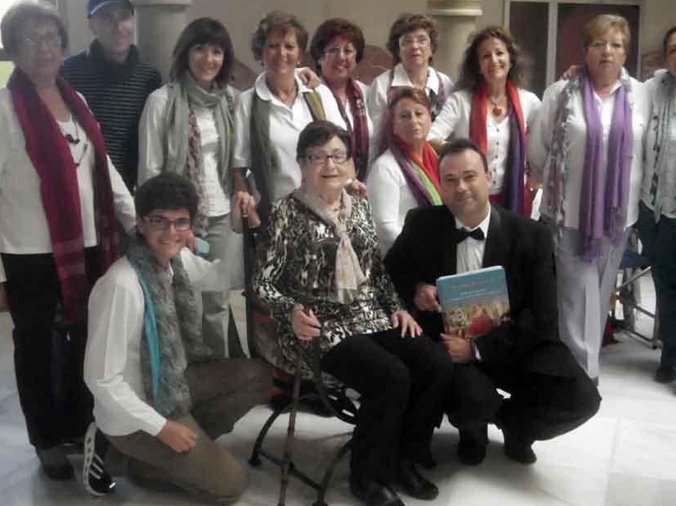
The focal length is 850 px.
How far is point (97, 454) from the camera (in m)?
2.711
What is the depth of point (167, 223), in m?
2.494
